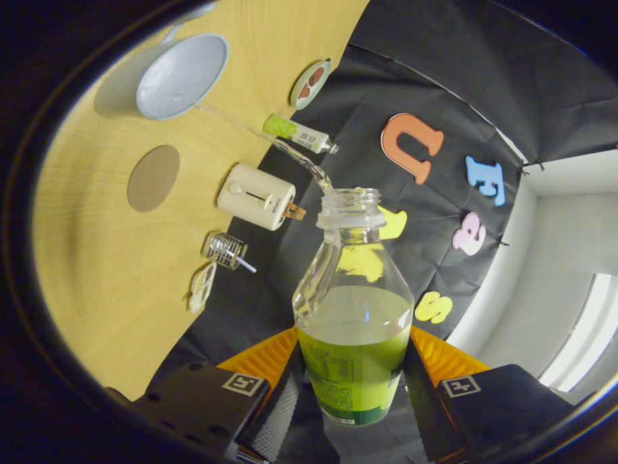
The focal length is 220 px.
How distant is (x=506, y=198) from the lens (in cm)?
90.8

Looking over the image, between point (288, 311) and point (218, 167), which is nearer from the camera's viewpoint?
point (218, 167)

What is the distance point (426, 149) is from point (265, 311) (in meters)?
1.073

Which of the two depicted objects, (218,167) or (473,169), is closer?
(218,167)

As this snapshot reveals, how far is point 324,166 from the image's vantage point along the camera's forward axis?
780 millimetres

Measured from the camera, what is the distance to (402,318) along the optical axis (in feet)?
0.290

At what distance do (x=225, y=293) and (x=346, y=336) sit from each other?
34.09 inches

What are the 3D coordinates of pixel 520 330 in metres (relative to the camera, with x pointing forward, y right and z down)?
(0.906, 1.594, 0.921)

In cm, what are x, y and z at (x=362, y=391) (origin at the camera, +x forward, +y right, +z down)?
(8.7, 2.3, 10.1)

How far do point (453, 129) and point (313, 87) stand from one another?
2.330 feet

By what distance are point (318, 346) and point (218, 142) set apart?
498mm

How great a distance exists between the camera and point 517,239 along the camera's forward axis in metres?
1.058

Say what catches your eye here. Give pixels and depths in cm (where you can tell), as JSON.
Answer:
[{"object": "green-and-white tube", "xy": [298, 133], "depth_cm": 55.9}, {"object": "clear plastic bottle", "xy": [352, 308]}, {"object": "thin clear stream", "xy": [271, 143]}, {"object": "wire coil", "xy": [225, 251]}, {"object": "pale blue cup", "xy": [180, 78]}, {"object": "round grey-brown coaster", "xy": [153, 178]}]

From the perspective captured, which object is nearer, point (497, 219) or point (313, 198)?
point (313, 198)

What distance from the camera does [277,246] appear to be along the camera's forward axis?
0.822 m

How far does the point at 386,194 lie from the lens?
832 mm

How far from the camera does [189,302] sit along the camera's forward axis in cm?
64.6

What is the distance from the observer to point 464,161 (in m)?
0.829
